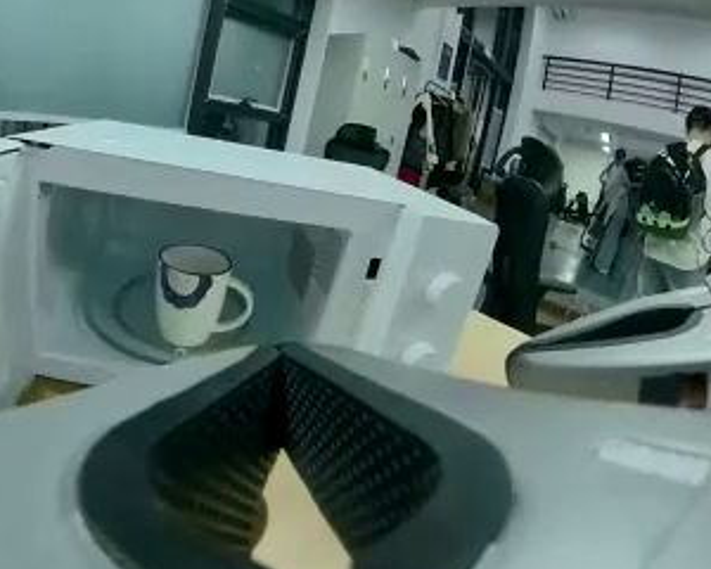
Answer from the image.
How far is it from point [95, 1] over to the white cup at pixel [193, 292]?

About 7.9 feet.

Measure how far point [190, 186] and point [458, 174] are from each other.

About 13.6 feet.

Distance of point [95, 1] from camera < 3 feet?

No.

